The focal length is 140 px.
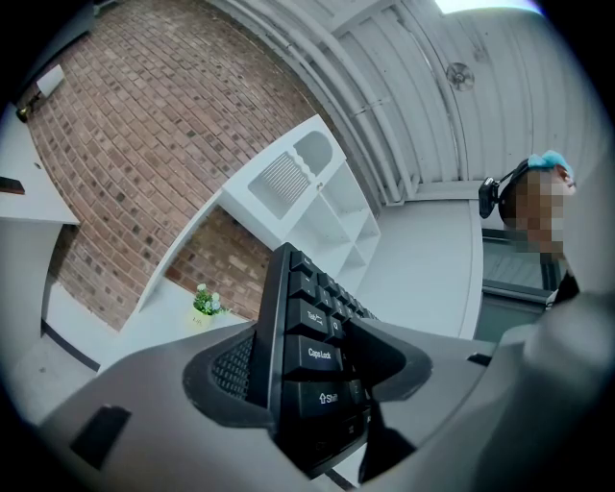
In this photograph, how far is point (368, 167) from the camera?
143.1cm

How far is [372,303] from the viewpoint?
119.7 cm

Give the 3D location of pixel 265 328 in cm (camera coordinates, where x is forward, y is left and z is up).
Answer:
(8.5, 2.7, -5.4)

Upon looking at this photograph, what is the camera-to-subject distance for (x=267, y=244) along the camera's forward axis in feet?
2.549

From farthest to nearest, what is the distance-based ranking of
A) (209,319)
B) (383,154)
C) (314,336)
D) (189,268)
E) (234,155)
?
(383,154)
(234,155)
(189,268)
(209,319)
(314,336)

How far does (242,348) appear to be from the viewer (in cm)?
7.4

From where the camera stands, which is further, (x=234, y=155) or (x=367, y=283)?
(x=367, y=283)

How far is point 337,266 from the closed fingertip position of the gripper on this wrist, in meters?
0.770

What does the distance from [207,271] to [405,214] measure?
1.979 m

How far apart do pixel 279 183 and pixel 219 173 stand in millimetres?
393

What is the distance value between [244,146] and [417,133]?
1643mm

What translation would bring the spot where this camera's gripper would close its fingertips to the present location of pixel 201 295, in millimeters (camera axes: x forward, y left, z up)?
(407, 458, -156)

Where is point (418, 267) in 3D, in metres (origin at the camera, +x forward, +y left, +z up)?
(1.114, -1.002, -0.194)

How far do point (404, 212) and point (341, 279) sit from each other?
1205 mm

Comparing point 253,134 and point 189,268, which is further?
point 253,134

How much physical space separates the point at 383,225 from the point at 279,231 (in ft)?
4.966

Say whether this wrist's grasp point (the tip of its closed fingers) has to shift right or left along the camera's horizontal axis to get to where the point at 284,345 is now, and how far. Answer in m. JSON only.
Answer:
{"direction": "left", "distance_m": 0.022}

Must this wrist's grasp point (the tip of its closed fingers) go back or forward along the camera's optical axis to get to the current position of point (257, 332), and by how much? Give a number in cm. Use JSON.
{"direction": "back", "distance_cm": 2.4}

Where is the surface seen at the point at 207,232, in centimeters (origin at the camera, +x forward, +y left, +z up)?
(66.2, 52.0, 7.3)

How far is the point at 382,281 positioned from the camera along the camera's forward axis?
126.0cm

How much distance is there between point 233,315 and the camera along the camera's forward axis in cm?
70.8

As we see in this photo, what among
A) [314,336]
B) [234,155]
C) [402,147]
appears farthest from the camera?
[402,147]

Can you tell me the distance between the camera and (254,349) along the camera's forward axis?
0.259 ft

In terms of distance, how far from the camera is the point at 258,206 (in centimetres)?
50.3

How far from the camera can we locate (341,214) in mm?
1143

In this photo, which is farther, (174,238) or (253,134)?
(253,134)

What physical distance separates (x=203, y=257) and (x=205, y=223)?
0.575 ft
